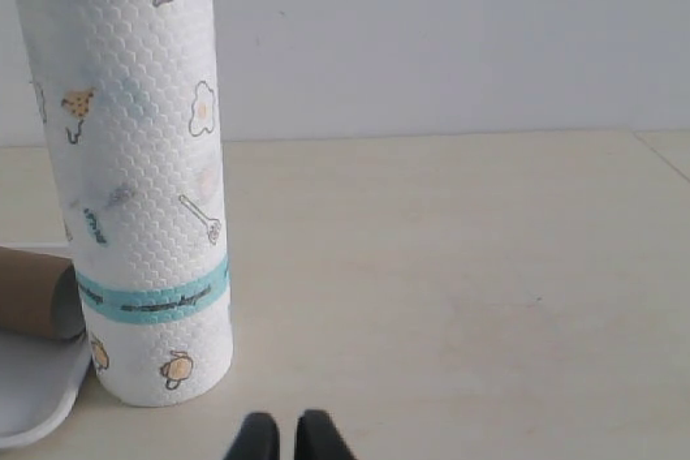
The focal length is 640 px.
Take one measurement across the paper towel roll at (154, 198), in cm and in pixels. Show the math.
Physical size ≈ 7.8 cm
Edge pixels: (62, 204), (223, 194)
Size in pixels = √((223 − 62)² + (204 − 194)²) = 161 px
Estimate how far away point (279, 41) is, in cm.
62.3
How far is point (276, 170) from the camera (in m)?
0.631
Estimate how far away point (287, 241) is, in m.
0.520
